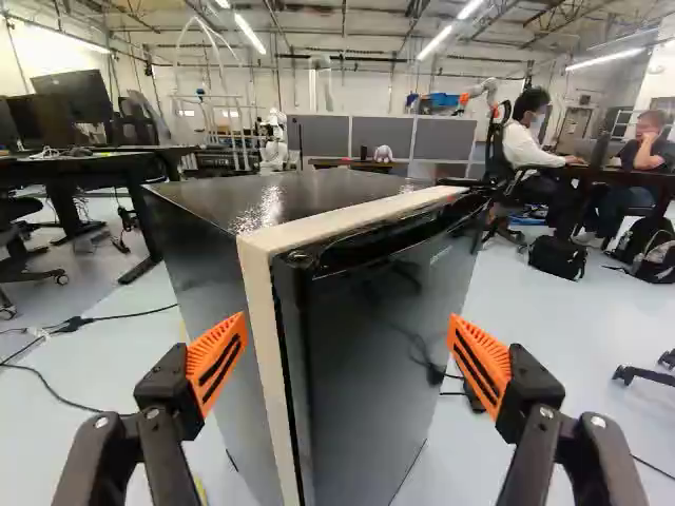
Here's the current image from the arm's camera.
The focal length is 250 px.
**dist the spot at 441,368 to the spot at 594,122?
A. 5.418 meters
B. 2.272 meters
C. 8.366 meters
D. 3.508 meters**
C

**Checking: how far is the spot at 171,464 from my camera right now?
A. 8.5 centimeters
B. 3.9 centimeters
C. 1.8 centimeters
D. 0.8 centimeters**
A

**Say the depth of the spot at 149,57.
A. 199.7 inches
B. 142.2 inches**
A

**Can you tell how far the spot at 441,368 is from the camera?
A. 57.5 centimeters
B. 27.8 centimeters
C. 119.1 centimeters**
A

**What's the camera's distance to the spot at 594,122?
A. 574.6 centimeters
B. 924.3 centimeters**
A

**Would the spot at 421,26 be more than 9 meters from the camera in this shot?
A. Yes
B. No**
B

